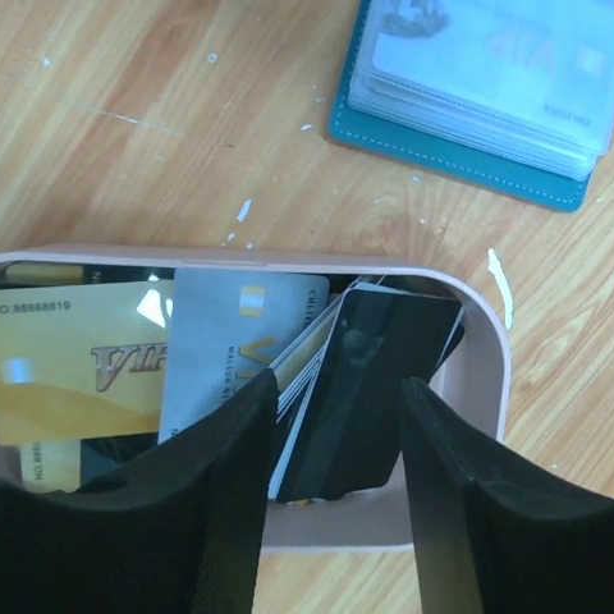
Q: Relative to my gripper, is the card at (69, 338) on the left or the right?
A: That's left.
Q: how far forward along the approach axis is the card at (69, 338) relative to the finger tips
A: About 2.8 cm.
